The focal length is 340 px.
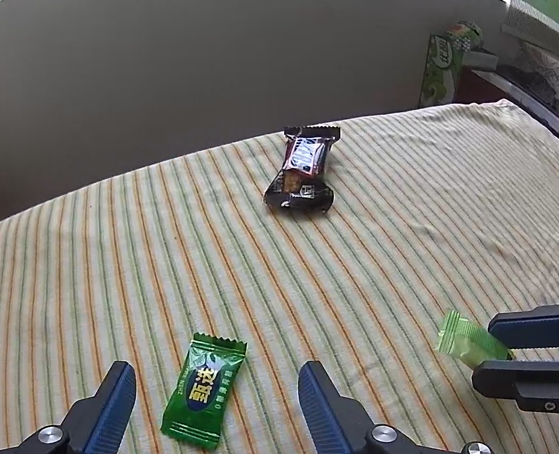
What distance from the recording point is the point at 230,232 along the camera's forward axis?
19.2 cm

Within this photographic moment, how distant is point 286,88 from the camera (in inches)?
27.87

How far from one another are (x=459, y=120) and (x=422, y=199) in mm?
173

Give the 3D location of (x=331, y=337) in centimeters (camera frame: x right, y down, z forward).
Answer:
(2.5, 4.9, 14.9)

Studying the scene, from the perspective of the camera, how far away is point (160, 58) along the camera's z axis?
54.7cm

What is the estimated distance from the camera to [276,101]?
718 mm

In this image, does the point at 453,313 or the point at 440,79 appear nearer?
the point at 453,313

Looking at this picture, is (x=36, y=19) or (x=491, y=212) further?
(x=36, y=19)

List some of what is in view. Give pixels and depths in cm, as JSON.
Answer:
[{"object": "striped tablecloth", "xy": [390, 220], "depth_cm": 20.7}, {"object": "dark brown chocolate bar", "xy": [303, 170], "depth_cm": 20.9}, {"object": "dark green candy packet", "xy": [203, 392], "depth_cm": 12.3}, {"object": "green box", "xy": [443, 68], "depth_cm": 77.5}]

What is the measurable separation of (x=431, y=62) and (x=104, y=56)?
0.795 metres

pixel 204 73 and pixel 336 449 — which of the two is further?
pixel 204 73

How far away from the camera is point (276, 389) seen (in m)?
0.130

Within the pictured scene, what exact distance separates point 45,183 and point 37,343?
586mm

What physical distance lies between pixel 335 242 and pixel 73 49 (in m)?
0.559

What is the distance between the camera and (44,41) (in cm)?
41.9

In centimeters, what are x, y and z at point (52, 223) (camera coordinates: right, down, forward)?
(-15.0, -0.7, 19.3)

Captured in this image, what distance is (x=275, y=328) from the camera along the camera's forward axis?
0.496 ft

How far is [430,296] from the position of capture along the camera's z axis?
168mm
